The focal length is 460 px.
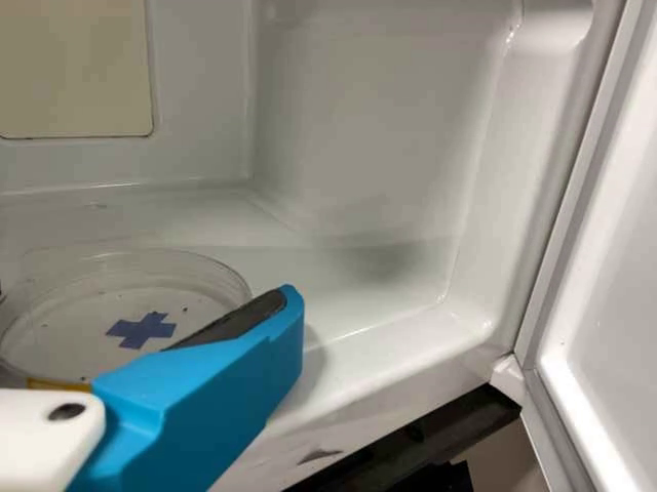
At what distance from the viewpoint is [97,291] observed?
0.663 ft

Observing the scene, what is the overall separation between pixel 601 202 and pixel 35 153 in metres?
0.331

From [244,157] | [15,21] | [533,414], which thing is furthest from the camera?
[244,157]

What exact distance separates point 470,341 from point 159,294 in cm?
14.4

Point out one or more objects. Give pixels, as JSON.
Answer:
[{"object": "clear round petri dish", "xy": [86, 319]}]

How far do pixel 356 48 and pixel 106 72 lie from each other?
17.2cm

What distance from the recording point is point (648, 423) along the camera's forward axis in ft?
0.465

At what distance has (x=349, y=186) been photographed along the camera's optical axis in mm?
294

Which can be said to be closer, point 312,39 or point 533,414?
point 533,414

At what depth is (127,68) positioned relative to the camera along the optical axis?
12.60 inches

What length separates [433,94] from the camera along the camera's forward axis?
232 millimetres

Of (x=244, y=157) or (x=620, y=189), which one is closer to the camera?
(x=620, y=189)

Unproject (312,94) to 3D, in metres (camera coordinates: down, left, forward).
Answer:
(-0.102, 0.011, 0.312)

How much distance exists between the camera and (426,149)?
0.788 feet

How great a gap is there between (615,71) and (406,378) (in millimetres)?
138

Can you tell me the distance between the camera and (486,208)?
21.6cm

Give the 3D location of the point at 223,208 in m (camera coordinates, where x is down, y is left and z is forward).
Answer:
(-0.028, 0.078, 0.343)

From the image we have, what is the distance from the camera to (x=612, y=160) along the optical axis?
0.163 m
